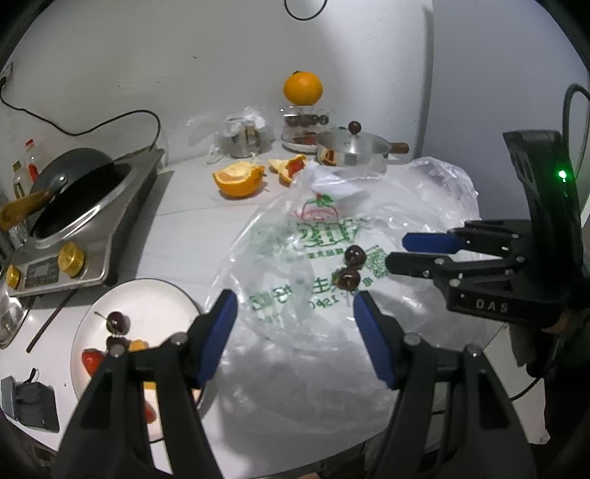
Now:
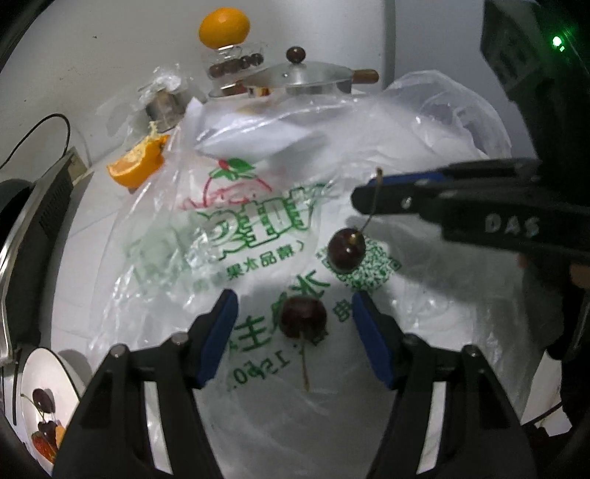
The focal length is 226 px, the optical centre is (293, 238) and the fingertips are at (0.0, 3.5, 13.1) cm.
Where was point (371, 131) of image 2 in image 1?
[393, 192]
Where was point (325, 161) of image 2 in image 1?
[366, 206]
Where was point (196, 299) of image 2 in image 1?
[287, 266]
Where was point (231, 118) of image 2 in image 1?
[326, 174]
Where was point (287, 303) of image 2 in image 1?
[341, 272]
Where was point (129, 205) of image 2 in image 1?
[264, 205]
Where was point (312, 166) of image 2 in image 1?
[359, 207]
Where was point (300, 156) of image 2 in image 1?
[354, 201]
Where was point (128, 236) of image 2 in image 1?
[262, 222]
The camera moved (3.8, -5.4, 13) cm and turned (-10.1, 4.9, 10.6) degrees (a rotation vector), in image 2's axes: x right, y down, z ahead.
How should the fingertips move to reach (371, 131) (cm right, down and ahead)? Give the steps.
In image 1: (393, 192)
Lens distortion: too large to triangulate
Depth ≈ 14.0 cm
Right of the camera ≈ 5.5 cm
Down from the camera ≈ -7.5 cm
From the fingertips = (right, down, depth) - fingertips = (5.5, -7.5, 14.0) - (0.0, 3.5, 13.1) = (5.5, -11.0, 0.9) cm
Between the fingers? no
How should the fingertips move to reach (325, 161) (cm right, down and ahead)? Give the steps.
In image 1: (366, 206)
Lens distortion: too large to triangulate
Depth ≈ 16.9 cm
Right of the camera ≈ 2.6 cm
Down from the camera ≈ -6.0 cm
From the fingertips = (right, down, depth) - fingertips = (2.6, -6.0, 16.9) - (0.0, 3.5, 13.1) = (2.6, -9.5, 3.8) cm
Between the fingers? no
